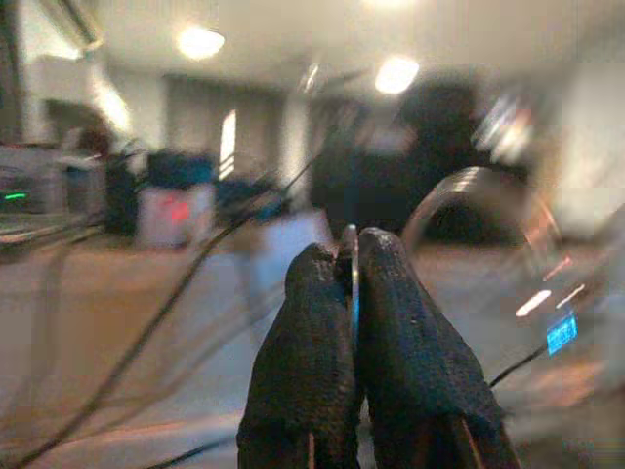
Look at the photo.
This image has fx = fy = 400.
Operator: How far back from the lens is the spot at pixel 143,258? Tell me briefly.
Robot: It's about 0.393 metres away.
Operator: I'm trying to figure out if the spot at pixel 418,328 or the spot at pixel 162,241 is closer to the camera. Which? Tell me briefly.
Robot: the spot at pixel 418,328
Operator: need distance the spot at pixel 360,356 to the spot at pixel 143,258
Tell me briefly.
Robot: Best guess: 0.369 metres.
Operator: Who's closer to the camera, the spot at pixel 360,356 or the spot at pixel 233,301? Tell me briefly.
Robot: The spot at pixel 360,356 is closer.
Operator: The spot at pixel 309,248: more than 0.04 metres from the lens or not?
Robot: yes
